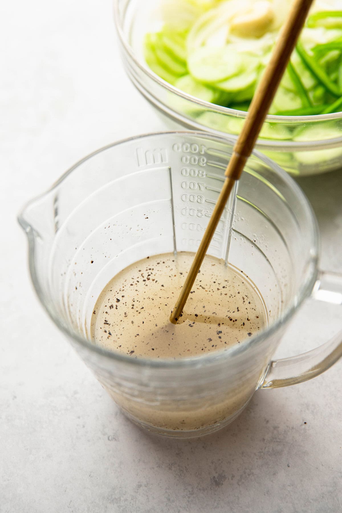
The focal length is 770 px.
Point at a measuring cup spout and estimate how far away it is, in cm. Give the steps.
Position in the image: (38, 216)
Opposite edges: (28, 238), (49, 191)
Size in pixels = sqrt((49 - 28)^2 + (238 - 191)^2) = 51 px
Actual size ≈ 2.8 cm
Distance from the camera = focal length * actual size / size in pixels = 770 * 2.8 / 51 = 42.3 cm
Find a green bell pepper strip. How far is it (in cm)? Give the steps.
Position in the image: (299, 85)
Opposite edges: (288, 62), (308, 106)
Size in pixels = sqrt((308 - 288)^2 + (106 - 62)^2) = 48 px
Actual size ≈ 3.3 cm
Distance from the camera = focal length * actual size / size in pixels = 770 * 3.3 / 48 = 52.9 cm
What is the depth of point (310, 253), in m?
0.392
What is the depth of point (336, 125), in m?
0.484
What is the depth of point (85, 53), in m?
0.666
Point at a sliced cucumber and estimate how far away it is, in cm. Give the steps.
Position in the image: (214, 63)
Opposite edges: (187, 65), (241, 61)
Size in pixels = sqrt((241 - 187)^2 + (65 - 61)^2) = 54 px
Actual size ≈ 3.7 cm
Distance from the camera = focal length * actual size / size in pixels = 770 * 3.7 / 54 = 52.8 cm
